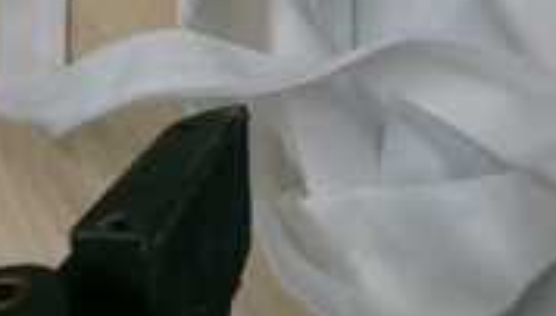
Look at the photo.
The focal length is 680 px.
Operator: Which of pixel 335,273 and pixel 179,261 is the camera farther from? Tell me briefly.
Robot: It would be pixel 335,273.
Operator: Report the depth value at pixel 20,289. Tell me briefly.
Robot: Its depth is about 7.2 centimeters.
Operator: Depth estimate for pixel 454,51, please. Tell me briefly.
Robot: 16.2 centimeters from the camera.
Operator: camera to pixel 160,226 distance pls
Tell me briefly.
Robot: That's 7.3 centimeters.
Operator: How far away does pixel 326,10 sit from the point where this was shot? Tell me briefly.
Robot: Looks like 21.0 centimeters.
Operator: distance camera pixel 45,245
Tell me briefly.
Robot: Looks like 22.2 centimeters.
